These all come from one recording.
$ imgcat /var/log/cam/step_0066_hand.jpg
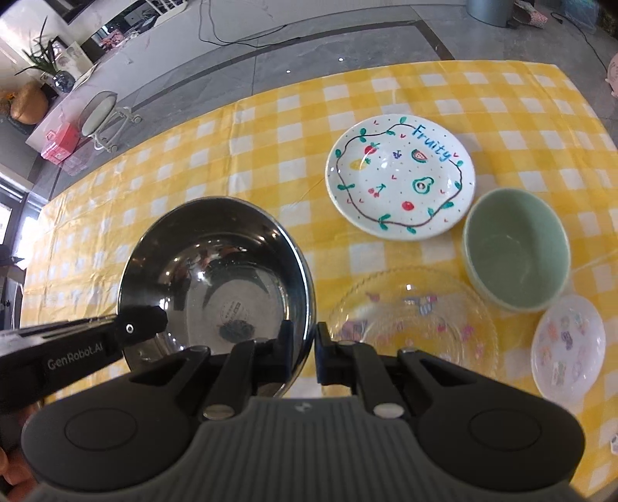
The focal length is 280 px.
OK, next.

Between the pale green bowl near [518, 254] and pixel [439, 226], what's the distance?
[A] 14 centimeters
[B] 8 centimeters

B

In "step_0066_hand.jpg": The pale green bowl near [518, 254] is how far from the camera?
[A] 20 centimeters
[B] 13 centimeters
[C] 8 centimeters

A

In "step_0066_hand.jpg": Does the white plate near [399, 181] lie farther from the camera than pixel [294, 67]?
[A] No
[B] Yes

A

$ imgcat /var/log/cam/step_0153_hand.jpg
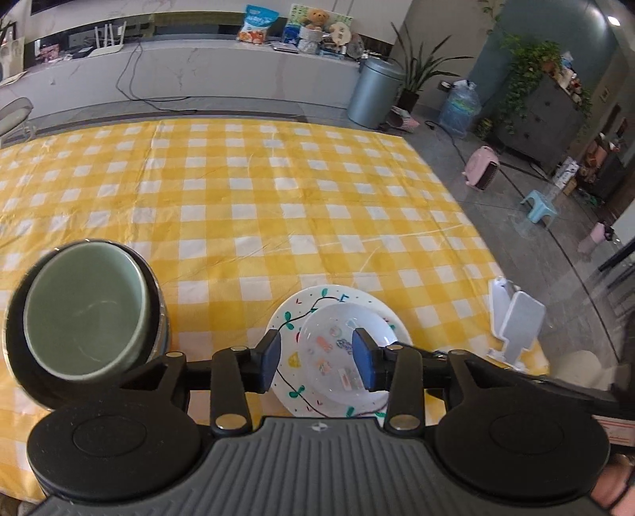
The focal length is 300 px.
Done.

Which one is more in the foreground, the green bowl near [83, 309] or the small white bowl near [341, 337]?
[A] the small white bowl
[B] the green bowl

B

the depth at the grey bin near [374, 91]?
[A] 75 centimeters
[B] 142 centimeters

B

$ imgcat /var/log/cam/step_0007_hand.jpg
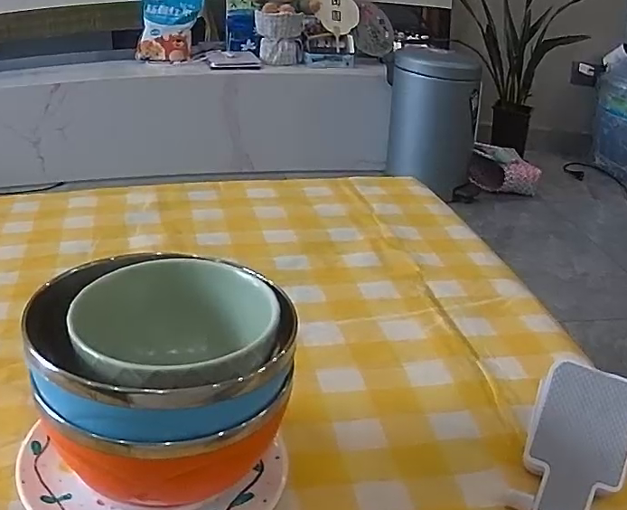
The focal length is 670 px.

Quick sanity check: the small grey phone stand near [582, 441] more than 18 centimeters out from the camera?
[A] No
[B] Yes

B

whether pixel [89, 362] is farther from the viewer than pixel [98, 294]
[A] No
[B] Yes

A

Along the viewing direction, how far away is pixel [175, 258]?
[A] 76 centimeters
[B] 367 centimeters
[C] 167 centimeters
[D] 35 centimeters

D

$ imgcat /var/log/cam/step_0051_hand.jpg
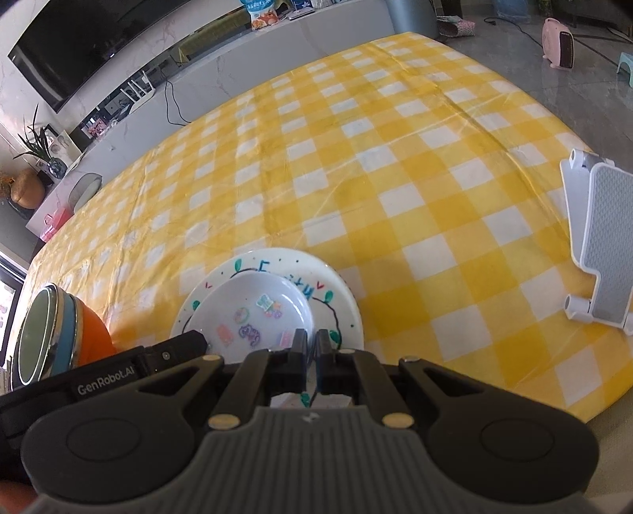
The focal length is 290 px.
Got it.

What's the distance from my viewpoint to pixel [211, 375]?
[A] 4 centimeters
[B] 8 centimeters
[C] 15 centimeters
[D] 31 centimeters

B

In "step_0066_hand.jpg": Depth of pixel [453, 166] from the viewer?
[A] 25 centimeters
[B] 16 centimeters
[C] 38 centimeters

A

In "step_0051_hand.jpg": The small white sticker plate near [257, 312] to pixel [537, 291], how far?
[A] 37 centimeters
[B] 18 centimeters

B

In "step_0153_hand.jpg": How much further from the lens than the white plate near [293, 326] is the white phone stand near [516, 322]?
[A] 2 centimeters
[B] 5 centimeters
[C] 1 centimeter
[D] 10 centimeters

B

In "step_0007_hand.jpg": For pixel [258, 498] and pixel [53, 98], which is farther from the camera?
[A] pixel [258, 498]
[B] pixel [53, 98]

B

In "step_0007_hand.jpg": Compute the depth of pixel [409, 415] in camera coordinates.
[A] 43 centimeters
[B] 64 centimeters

A

